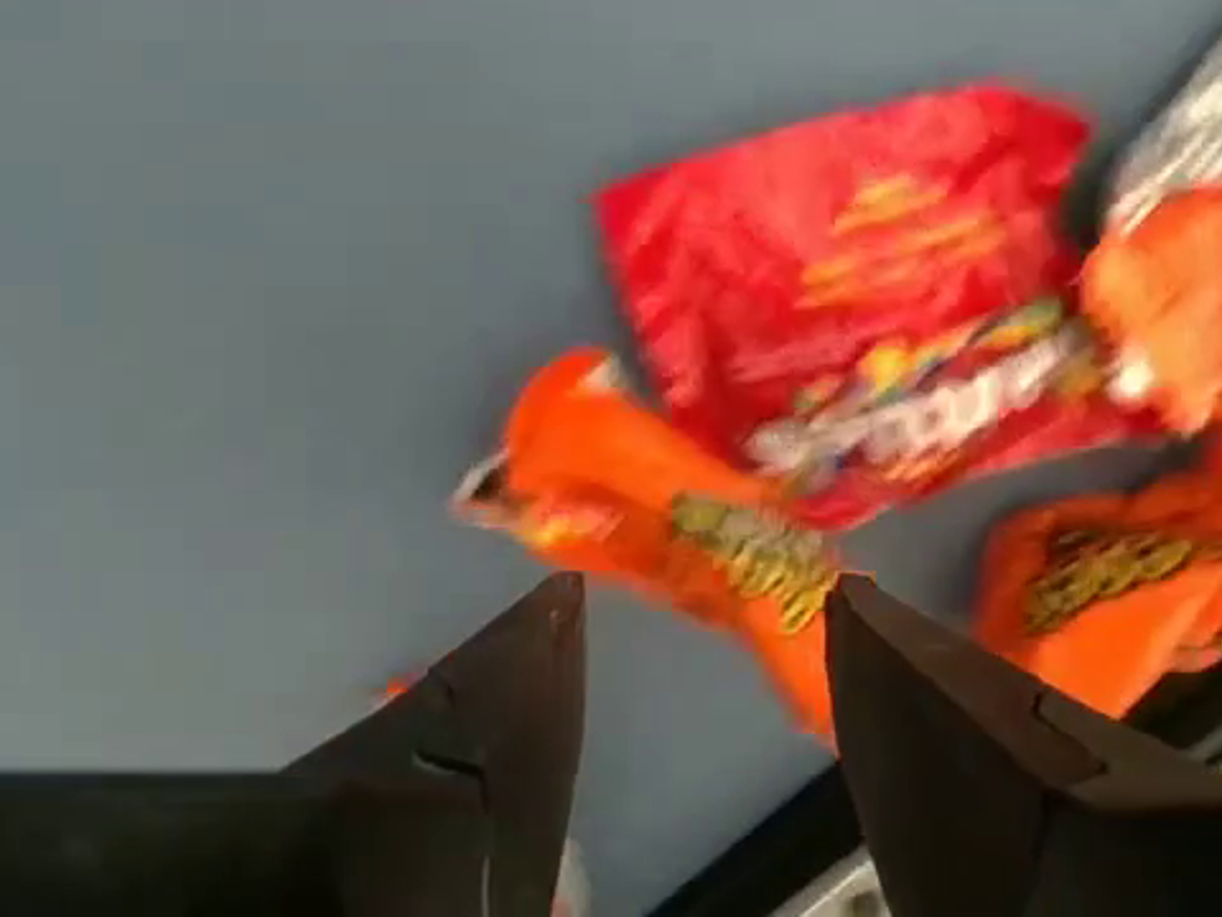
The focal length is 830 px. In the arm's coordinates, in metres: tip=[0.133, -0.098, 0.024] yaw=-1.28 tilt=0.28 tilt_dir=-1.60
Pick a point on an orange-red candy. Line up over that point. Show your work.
Orange-red candy: pixel (1131, 582)
Spot straight below the gripper: (690, 561)
Gap right in the picture ≈ 0.076 m
Gap up in the picture ≈ -0.013 m
Picture right, in the arm's axes = (cos(yaw), sin(yaw)) = (cos(-1.28), sin(-1.28)) = (0.287, -0.958)
Picture up, in the arm's axes = (-sin(yaw), cos(yaw)) = (0.958, 0.287)
Move = gap right × picture right + gap up × picture up = 0.076 × (0.287, -0.958) + (-0.013) × (0.958, 0.287) = (0.009, -0.077) m
Target = tip + move = (0.133, -0.098) + (0.009, -0.077) = (0.142, -0.175) m
Length of the move = √(0.009² + (-0.077)²) = 0.078 m
Lined up already (within 0.02 m)? 0.078 ≥ 0.02, so no
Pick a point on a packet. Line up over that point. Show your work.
Packet: pixel (843, 263)
Spot straight below the gripper: (690, 561)
Gap right in the picture ≈ 0.026 m
Gap up in the picture ≈ 0.038 m
Picture right, in the arm's axes = (cos(yaw), sin(yaw)) = (cos(-1.28), sin(-1.28)) = (0.287, -0.958)
Picture up, in the arm's axes = (-sin(yaw), cos(yaw)) = (0.958, 0.287)
Move = gap right × picture right + gap up × picture up = 0.026 × (0.287, -0.958) + 0.038 × (0.958, 0.287) = (0.044, -0.014) m
Target = tip + move = (0.133, -0.098) + (0.044, -0.014) = (0.177, -0.112) m
Length of the move = √(0.044² + (-0.014)²) = 0.046 m
Lined up already (within 0.02 m)? 0.046 ≥ 0.02, so no
